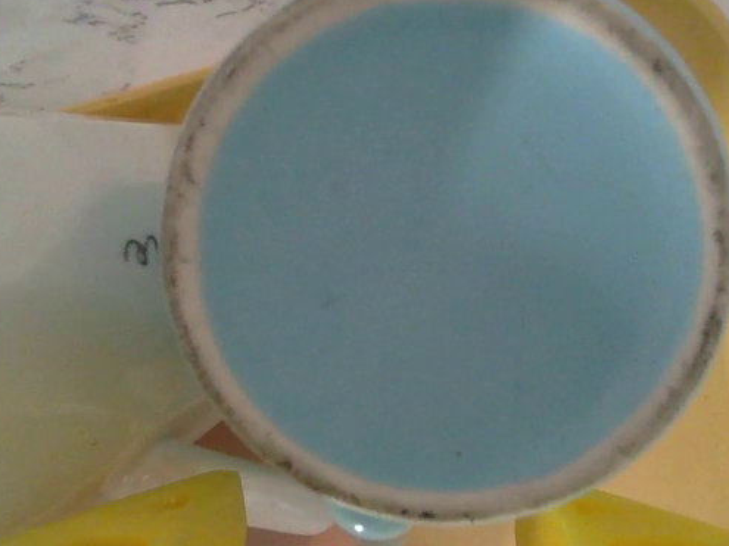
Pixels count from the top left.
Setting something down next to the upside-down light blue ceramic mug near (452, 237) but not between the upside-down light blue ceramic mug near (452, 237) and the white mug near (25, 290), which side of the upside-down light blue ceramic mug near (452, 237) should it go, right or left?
right
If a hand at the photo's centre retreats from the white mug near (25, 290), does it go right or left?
right
